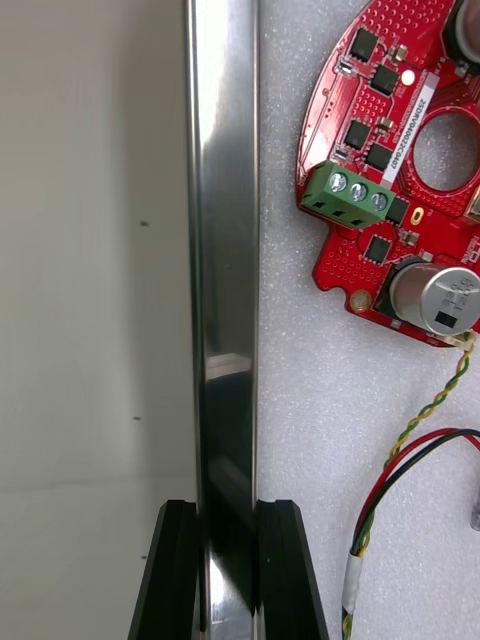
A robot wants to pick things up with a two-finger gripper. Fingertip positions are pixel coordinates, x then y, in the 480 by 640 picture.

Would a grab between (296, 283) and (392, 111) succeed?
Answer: Yes

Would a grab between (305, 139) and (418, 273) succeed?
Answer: No

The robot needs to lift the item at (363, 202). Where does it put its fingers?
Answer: [[318, 252], [366, 145]]

